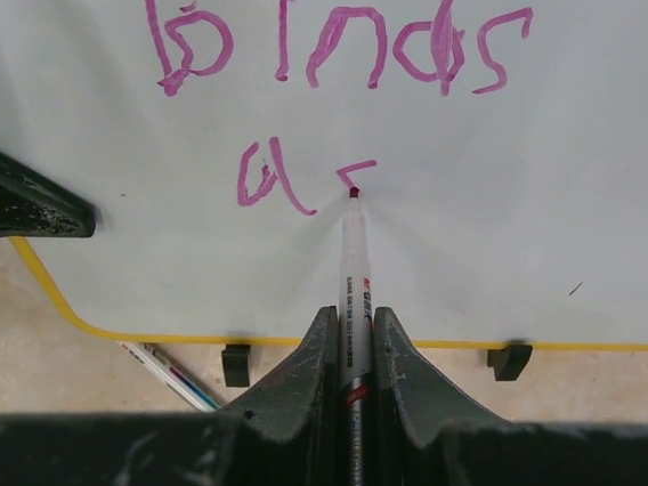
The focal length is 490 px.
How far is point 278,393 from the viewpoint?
81mm

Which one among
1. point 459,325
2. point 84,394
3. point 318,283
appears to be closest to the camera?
point 318,283

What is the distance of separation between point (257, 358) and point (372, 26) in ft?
0.678

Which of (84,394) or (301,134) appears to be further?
(84,394)

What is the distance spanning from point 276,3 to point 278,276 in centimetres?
11.9

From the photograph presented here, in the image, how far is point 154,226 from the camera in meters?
0.203

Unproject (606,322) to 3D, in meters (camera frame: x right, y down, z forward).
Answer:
(0.150, 0.042, 0.248)

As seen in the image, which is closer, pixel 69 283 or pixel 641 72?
pixel 641 72

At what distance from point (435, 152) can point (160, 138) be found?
0.093 m

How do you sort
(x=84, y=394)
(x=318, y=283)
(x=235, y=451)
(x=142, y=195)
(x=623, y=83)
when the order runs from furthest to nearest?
1. (x=84, y=394)
2. (x=318, y=283)
3. (x=142, y=195)
4. (x=623, y=83)
5. (x=235, y=451)

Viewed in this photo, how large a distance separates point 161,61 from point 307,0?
0.047m

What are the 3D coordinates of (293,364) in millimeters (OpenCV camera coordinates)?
(-5, 23, 94)

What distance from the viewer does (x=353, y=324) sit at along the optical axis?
0.386ft

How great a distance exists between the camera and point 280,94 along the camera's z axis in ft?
0.513

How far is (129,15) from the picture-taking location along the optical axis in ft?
0.461

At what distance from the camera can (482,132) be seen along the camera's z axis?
0.163 metres

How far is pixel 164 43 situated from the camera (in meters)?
0.146

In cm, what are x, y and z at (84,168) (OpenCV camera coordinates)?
(-8.3, -2.6, 18.2)

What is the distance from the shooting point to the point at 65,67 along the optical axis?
0.153 m

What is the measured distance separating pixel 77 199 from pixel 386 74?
4.87 inches

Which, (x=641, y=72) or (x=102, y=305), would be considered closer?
(x=641, y=72)

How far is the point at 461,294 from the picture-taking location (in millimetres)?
232

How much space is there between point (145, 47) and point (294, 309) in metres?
0.136
